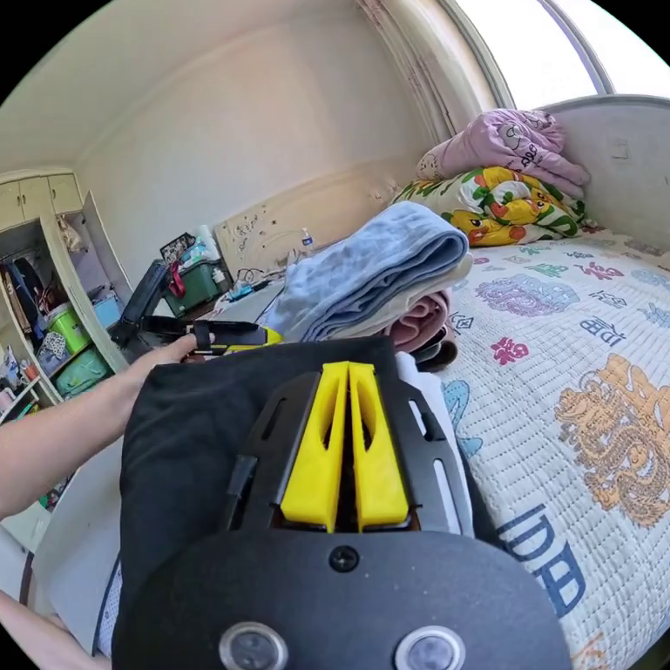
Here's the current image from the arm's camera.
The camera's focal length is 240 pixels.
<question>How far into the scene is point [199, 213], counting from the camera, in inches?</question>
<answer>103.2 in</answer>
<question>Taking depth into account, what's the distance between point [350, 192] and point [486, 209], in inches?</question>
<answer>81.7 in</answer>
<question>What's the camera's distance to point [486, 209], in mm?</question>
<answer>900 mm</answer>
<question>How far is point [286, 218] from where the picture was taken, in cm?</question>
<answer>268.2 cm</answer>
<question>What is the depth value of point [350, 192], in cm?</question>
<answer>261.6 cm</answer>
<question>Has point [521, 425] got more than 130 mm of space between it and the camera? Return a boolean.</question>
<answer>True</answer>
